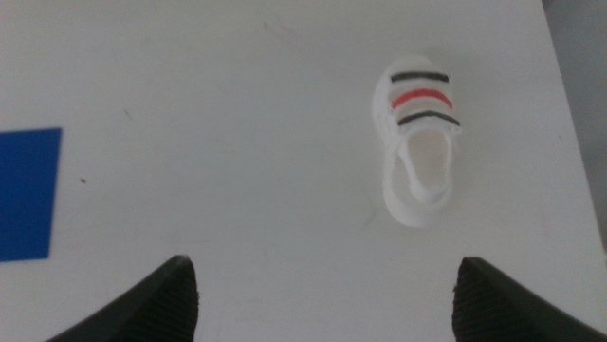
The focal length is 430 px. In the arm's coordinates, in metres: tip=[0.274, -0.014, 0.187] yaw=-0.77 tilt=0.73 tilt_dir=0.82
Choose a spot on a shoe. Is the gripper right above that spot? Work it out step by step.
Shoe: at (418, 142)
Where the gripper would land: (316, 321)
Error right in the image: about 0.065 m
Error up in the image: about 0.104 m
Image right, in the arm's axes = (cos(yaw), sin(yaw)) = (cos(-0.77), sin(-0.77)) = (0.718, -0.696)
Image up, in the arm's axes = (-sin(yaw), cos(yaw)) = (0.696, 0.718)
Move = error right * image right + error up * image up = 0.065 * (0.718, -0.696) + 0.104 * (0.696, 0.718) = (0.119, 0.029) m
Goal = tip + move = (0.274, -0.014) + (0.119, 0.029) = (0.393, 0.015) m
Distance to move = sqrt(0.119^2 + 0.029^2) = 0.122 m
Lined up (within 0.02 m)? 0.122 >= 0.02, so no
